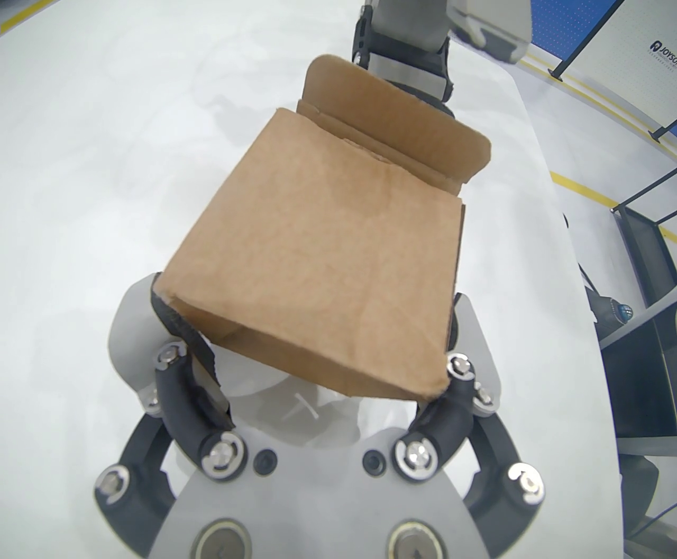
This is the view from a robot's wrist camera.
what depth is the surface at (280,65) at Around 0.234 m
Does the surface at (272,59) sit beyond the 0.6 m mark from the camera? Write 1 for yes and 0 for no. 0
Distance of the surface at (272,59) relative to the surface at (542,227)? Around 0.318 m
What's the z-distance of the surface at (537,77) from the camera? Around 2.076 m
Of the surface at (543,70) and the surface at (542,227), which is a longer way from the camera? The surface at (543,70)
